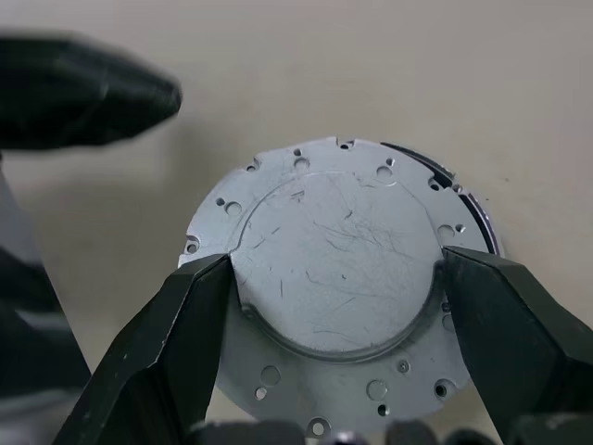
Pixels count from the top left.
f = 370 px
Range to the spot at (472, 273)?
A. 0.15m
B. 0.05m
C. 0.08m
D. 0.03m
C.

From where the camera stands, is the lid near (338, 279) or the spot at (545, 304) closer?
A. the lid near (338, 279)
B. the spot at (545, 304)
B.

Along the viewing direction, how far away is the spot at (338, 354)?
A. 0.62m
B. 0.32m
C. 0.09m
D. 0.17m
C.

Compute the depth of the spot at (344, 186) in camera coordinates.
A. 0.27m
B. 0.06m
C. 0.10m
D. 0.17m
C.

How far away from the viewer does the spot at (473, 259) sit?
A. 0.08m
B. 0.17m
C. 0.04m
D. 0.35m
A.

Tell me the distance between the camera and the spot at (351, 349).
A. 0.15m
B. 0.09m
B.

